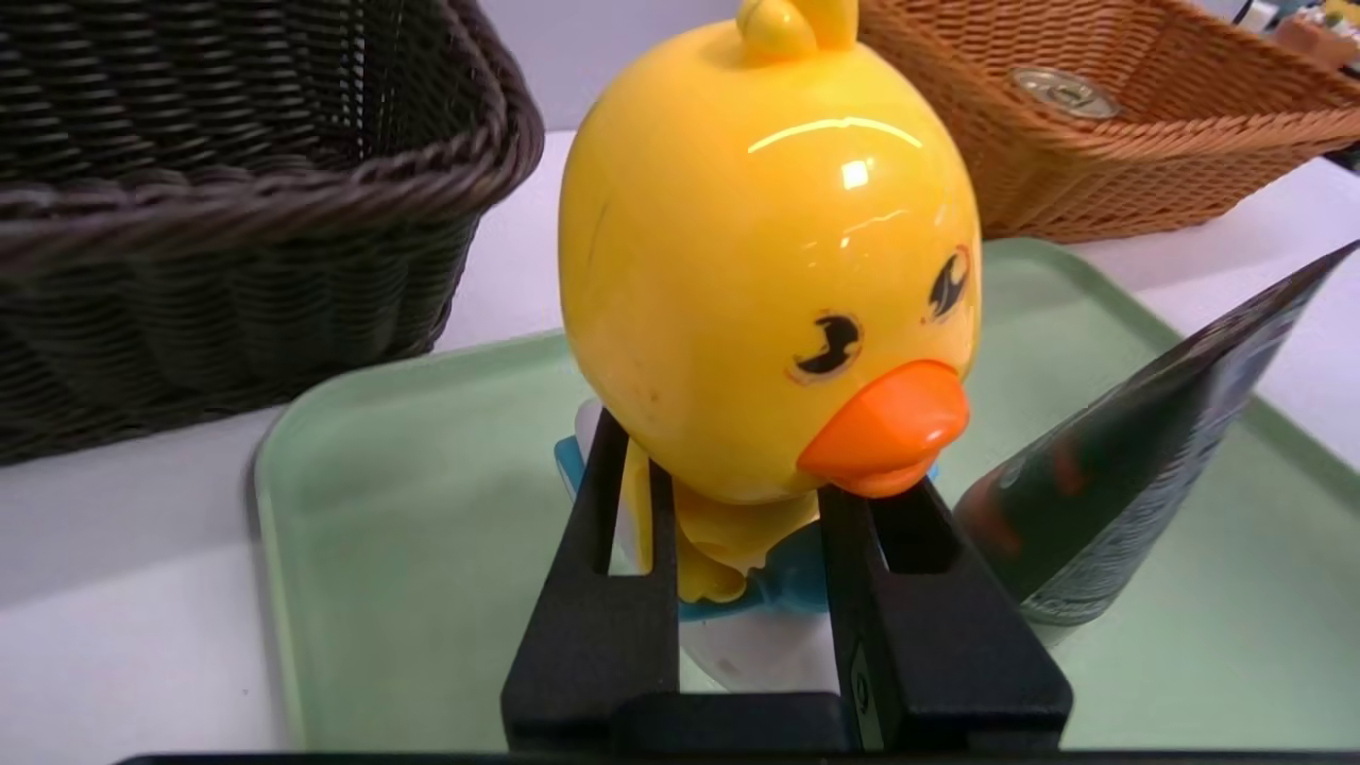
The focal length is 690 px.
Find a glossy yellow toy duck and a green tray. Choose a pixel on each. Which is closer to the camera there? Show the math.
Glossy yellow toy duck: at (771, 267), depth ≈ 8.2 cm
Green tray: at (408, 485), depth ≈ 21.4 cm
Depths: 8.2 < 21.4
Closer to the camera: glossy yellow toy duck
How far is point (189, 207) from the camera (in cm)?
13.8
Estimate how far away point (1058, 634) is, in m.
0.21
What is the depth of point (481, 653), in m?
0.18
